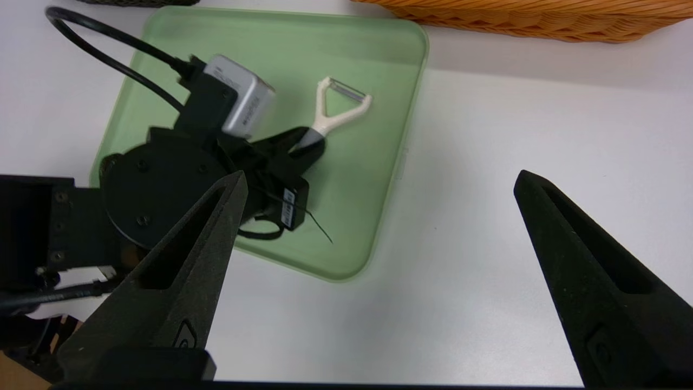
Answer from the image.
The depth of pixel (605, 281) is 0.071 m.
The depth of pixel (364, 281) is 0.325 m.
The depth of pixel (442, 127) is 0.332 m.
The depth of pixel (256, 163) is 0.271 m.
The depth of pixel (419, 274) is 0.312 m.
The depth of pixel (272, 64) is 0.401 m.
